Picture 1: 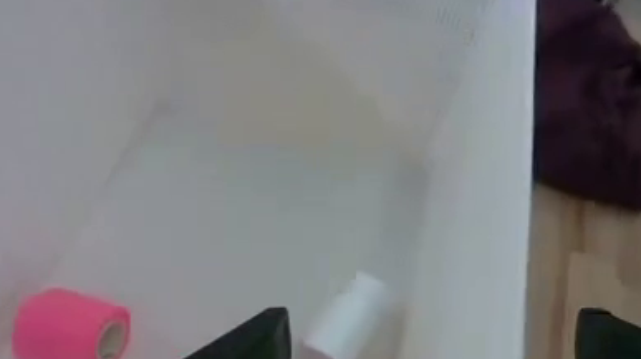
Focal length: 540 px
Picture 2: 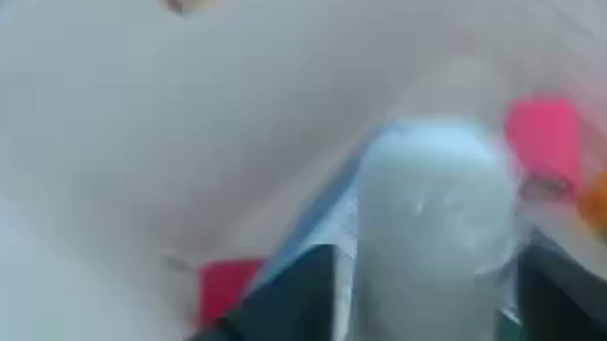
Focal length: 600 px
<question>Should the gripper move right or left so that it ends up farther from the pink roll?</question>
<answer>left</answer>
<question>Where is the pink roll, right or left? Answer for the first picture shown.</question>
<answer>left</answer>
